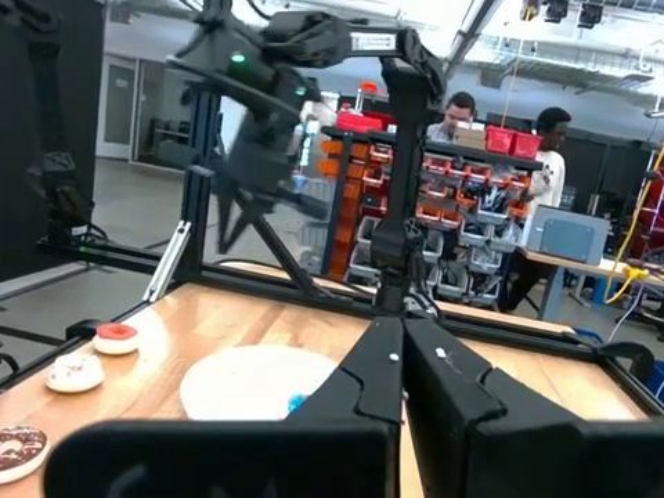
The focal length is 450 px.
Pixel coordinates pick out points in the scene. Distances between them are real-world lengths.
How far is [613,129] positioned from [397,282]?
4.70 m

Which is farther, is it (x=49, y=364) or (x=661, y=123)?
(x=661, y=123)

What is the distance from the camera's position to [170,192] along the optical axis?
4.38m

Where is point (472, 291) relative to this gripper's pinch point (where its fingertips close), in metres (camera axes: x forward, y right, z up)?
(2.131, 0.694, -0.195)

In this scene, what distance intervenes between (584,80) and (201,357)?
195.45 inches

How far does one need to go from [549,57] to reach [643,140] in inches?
48.01

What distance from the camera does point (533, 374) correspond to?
2.100 ft

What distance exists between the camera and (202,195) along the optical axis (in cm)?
75.8

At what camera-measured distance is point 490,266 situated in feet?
7.14

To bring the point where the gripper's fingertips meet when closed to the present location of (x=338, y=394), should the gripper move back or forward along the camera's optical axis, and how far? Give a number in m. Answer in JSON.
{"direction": "back", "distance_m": 0.043}

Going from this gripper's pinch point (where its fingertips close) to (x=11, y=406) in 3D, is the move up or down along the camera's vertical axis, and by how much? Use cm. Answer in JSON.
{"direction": "down", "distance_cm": 12.1}

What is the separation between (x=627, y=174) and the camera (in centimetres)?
398.5

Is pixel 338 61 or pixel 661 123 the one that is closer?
pixel 338 61

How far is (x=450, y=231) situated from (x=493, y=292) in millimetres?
393

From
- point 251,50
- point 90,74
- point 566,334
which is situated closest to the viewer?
point 251,50

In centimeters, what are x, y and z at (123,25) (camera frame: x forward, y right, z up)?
(442.9, -200.5, 215.6)

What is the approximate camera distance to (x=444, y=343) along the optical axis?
3.32 inches

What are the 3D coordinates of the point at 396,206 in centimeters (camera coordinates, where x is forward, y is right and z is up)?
(71.5, 10.3, 6.7)

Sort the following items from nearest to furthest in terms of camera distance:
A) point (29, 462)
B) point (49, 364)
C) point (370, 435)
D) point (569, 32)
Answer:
point (370, 435)
point (29, 462)
point (49, 364)
point (569, 32)

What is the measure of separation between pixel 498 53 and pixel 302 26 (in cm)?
463.6

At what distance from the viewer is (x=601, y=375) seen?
2.206 feet

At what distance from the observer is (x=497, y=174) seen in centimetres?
216.1

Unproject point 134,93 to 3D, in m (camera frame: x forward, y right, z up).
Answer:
(4.501, -1.928, 1.525)

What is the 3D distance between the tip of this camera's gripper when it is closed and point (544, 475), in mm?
69

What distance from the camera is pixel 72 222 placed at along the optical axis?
814mm

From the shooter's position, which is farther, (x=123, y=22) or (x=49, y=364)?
(x=123, y=22)

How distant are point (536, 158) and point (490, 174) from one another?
254mm
